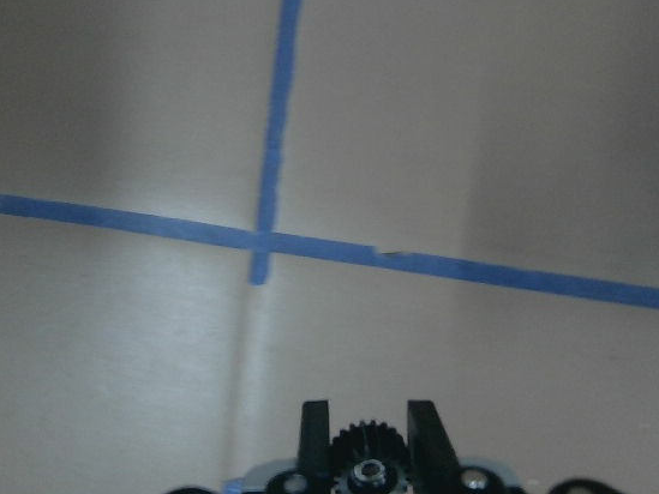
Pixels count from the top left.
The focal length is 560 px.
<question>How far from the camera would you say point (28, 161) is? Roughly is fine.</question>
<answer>280mm</answer>
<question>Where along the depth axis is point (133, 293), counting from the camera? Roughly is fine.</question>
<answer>282mm</answer>
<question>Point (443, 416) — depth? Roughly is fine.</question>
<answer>276mm</answer>
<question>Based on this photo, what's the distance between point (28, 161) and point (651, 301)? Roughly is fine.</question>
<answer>311mm</answer>
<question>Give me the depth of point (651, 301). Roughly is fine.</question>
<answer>263mm</answer>
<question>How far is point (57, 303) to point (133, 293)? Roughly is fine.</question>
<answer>41mm</answer>
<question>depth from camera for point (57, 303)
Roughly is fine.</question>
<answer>286mm</answer>
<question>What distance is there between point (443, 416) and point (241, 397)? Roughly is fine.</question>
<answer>101mm</answer>
